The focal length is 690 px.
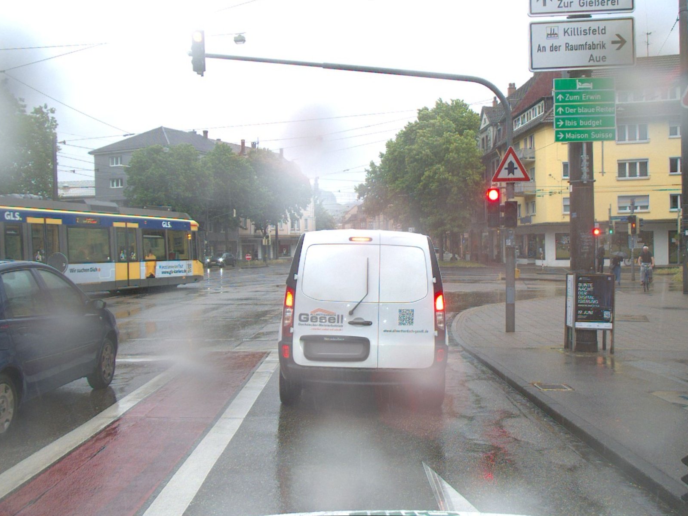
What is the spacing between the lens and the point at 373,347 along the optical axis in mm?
6805

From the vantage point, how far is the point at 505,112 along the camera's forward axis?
1179 centimetres

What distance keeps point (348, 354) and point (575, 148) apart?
6.63 meters

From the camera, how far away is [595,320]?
11.4 m

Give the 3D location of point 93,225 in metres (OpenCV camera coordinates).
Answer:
(-9.01, -1.12, 25.38)

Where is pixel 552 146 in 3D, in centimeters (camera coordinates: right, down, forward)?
(352, -179, 1161)

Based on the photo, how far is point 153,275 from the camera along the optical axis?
28589mm

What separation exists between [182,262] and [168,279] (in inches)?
52.1

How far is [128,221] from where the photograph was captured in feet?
89.4

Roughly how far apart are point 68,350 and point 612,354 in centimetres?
809

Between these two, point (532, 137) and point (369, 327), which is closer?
point (369, 327)

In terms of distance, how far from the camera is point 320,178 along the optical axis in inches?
273

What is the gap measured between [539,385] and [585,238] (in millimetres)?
4124

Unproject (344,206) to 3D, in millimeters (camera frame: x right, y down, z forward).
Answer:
(7, -488, 6886)

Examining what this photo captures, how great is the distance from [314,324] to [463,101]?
20.9ft

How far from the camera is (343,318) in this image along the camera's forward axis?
6.83 metres

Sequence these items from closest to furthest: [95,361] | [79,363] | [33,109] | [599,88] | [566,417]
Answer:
[566,417] < [79,363] < [95,361] < [599,88] < [33,109]

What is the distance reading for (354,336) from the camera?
269 inches

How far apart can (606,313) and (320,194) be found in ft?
21.6

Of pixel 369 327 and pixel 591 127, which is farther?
pixel 591 127

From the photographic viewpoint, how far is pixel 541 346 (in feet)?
39.6

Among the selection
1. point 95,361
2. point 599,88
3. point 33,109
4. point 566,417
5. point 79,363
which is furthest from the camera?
point 33,109

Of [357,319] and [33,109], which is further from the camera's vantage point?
[33,109]
